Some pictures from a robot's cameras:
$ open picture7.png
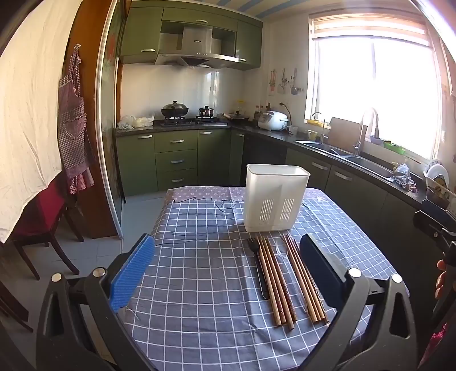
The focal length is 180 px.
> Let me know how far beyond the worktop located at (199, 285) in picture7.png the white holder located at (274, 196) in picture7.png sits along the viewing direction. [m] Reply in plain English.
Relative to the camera, the white holder located at (274, 196) in picture7.png is deeper than the worktop located at (199, 285) in picture7.png by 0.10 m.
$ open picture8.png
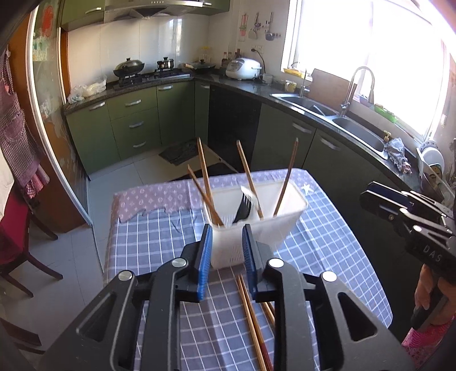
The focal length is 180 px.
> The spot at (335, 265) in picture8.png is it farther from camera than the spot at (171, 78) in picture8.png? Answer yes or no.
No
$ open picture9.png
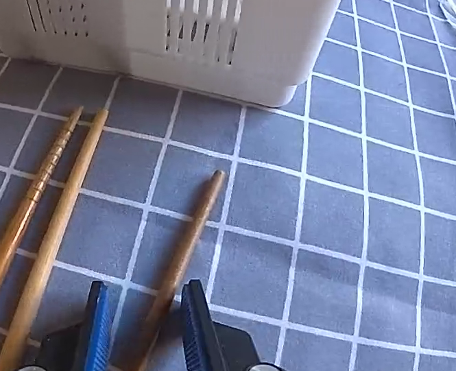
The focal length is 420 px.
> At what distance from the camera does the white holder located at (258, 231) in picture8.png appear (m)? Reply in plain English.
The camera's distance to the white holder located at (258, 231) in picture8.png comes out to 0.23 m.
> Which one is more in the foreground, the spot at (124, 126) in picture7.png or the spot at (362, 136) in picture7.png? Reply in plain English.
Out of the spot at (124, 126) in picture7.png and the spot at (362, 136) in picture7.png, closest to the camera is the spot at (362, 136) in picture7.png.
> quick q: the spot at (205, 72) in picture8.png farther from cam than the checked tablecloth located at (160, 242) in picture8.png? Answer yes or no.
Yes
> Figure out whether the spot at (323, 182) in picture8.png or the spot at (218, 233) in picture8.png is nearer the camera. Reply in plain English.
Comparing the spot at (218, 233) in picture8.png and the spot at (323, 182) in picture8.png, the smaller distance from the camera belongs to the spot at (218, 233) in picture8.png.
